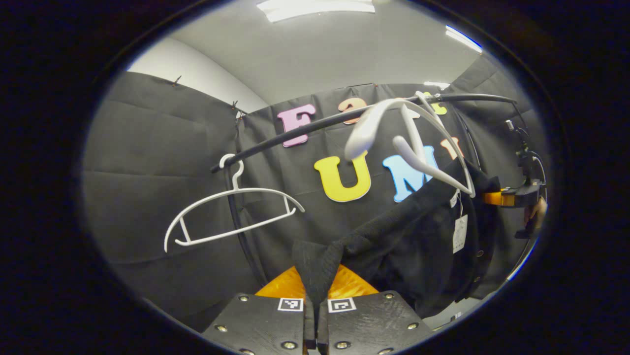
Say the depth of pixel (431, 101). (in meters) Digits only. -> 0.206
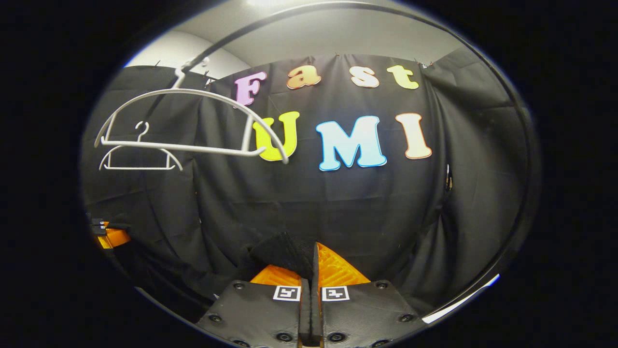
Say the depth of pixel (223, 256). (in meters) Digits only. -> 0.811
